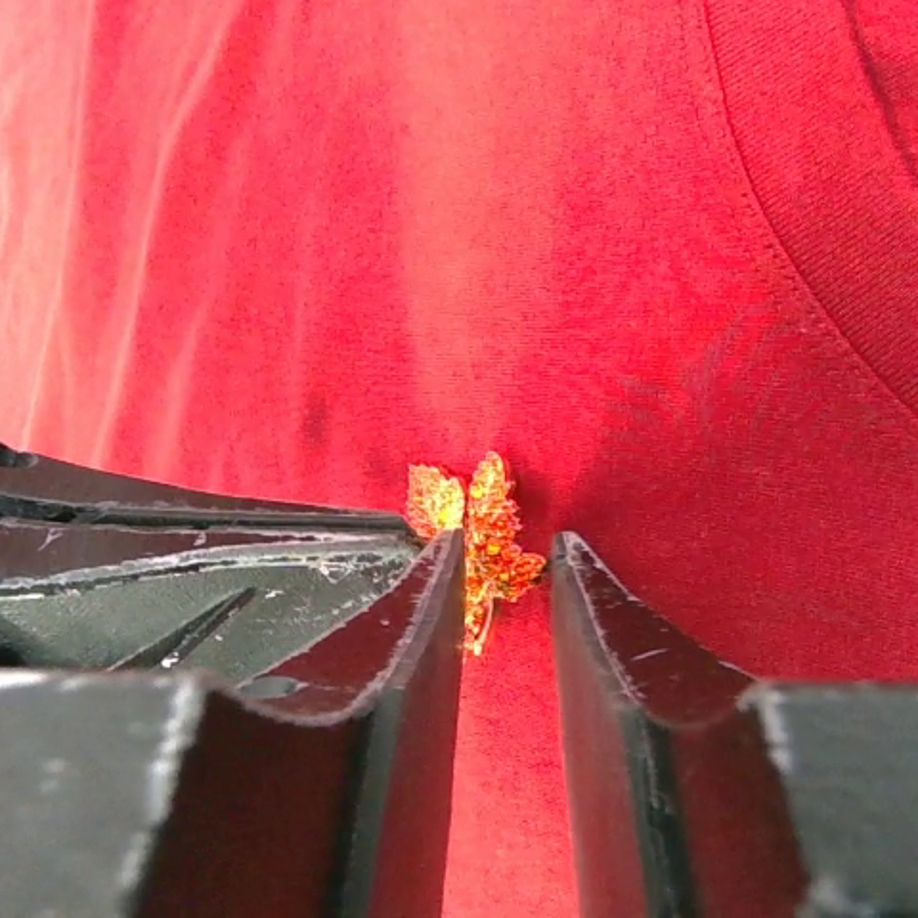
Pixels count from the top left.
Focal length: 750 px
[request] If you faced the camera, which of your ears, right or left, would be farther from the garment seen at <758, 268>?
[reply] Right.
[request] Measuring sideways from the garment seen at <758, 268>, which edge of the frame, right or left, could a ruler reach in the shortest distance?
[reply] Right.
